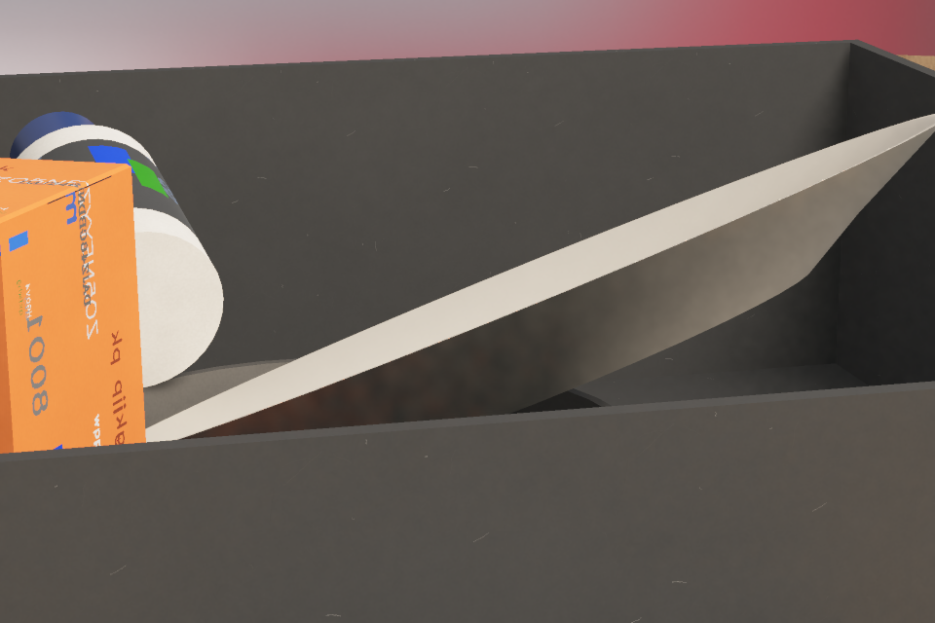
1. The plate at (577,316) is less than 10 inches from camera, true?
A. Yes
B. No
B
2. Which of the two, point (119,161) or point (806,69), is further from the camera?
A. point (119,161)
B. point (806,69)
B
3. what is distance between the plate at (577,316) and point (933,403)
A. 1.9 inches
B. 3.4 inches
C. 0.6 inches
D. 1.1 inches
B
4. Give the 3D distance separating point (685,195) and point (277,482).
A. 18.2 inches
B. 37.1 inches
A
5. Which of these two is further from the camera: point (685,195), point (933,403)?
A. point (933,403)
B. point (685,195)
B
6. I'd like the distance from the camera to point (326,539).
A. 34.8 inches
B. 9.2 inches
C. 22.3 inches
D. 14.3 inches
C
